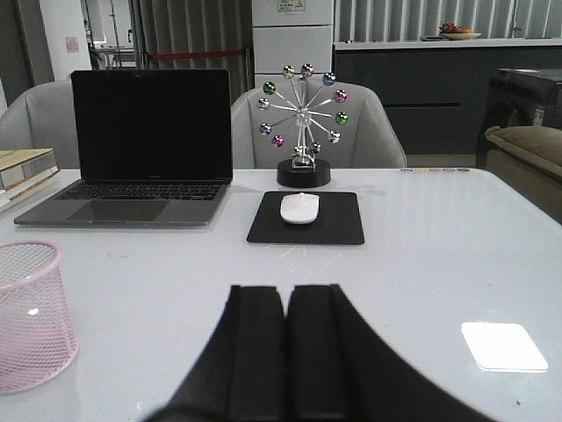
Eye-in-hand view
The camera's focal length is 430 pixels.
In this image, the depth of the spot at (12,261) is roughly 38.8cm.
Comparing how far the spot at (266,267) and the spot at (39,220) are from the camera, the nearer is the spot at (266,267).
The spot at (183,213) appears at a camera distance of 67.1cm.
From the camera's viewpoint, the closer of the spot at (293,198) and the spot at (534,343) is the spot at (534,343).
